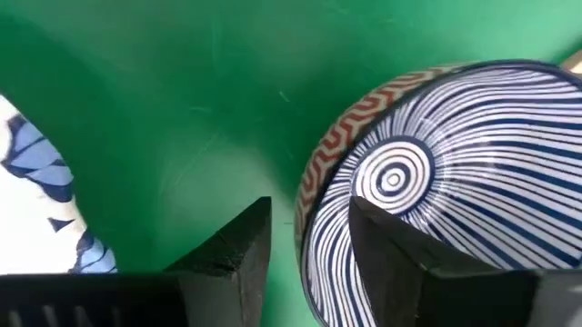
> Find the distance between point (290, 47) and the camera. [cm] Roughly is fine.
12 centimetres
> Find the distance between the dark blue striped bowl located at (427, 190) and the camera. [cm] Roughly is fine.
13 centimetres
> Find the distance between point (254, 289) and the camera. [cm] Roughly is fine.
8 centimetres
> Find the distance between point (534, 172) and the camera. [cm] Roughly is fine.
11 centimetres
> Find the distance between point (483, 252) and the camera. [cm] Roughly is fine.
12 centimetres
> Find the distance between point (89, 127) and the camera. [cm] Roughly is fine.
12 centimetres
